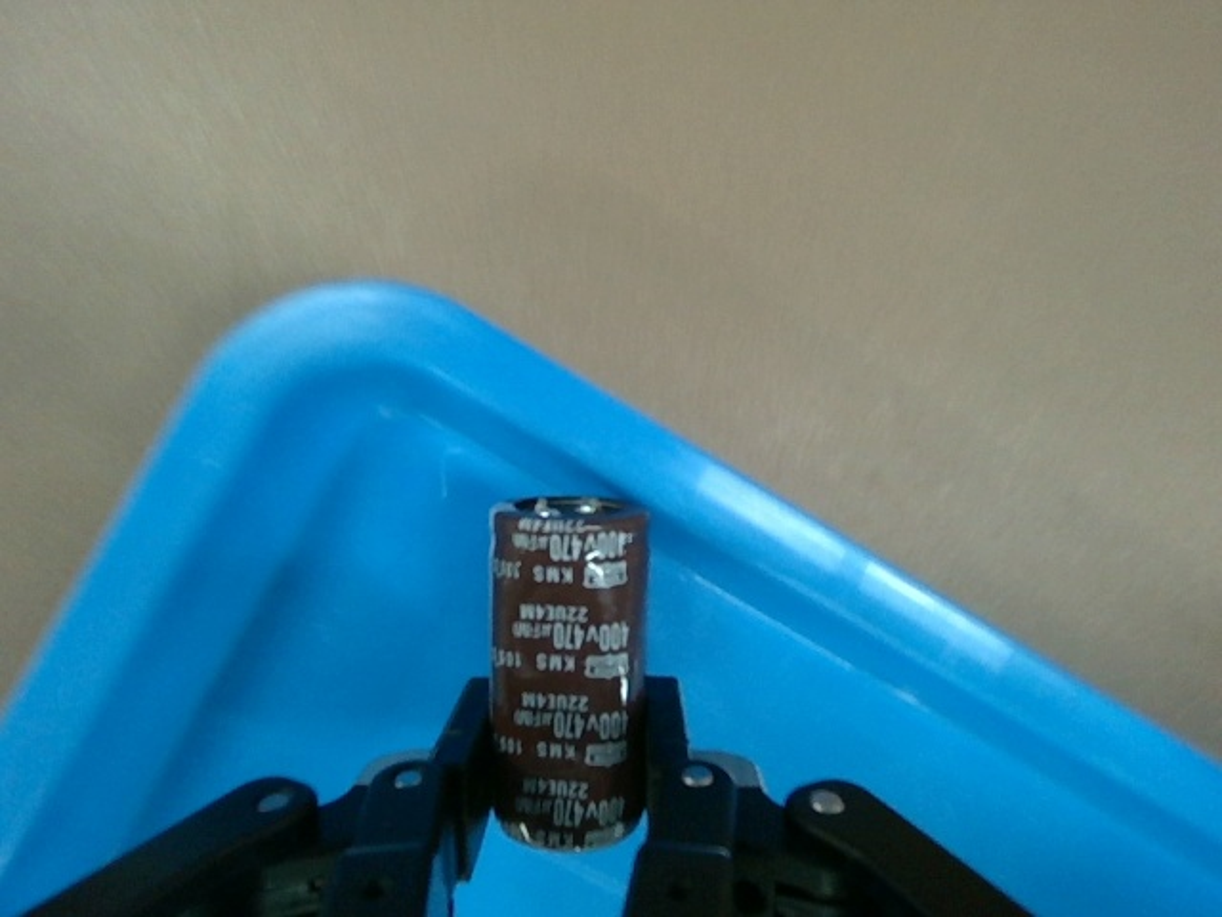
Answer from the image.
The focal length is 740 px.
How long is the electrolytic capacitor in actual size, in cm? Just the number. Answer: 6.1
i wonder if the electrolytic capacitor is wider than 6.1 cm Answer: no
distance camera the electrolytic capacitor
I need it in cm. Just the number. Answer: 12.3
